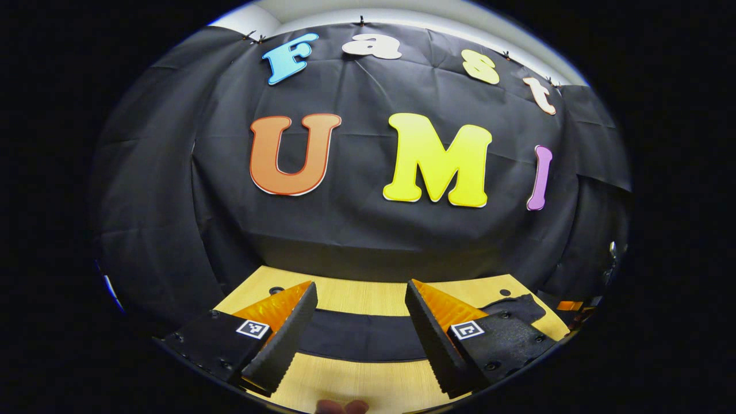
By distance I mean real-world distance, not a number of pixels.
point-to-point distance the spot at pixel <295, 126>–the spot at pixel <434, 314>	60 centimetres
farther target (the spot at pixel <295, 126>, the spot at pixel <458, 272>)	the spot at pixel <458, 272>
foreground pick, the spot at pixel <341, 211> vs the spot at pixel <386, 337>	the spot at pixel <386, 337>
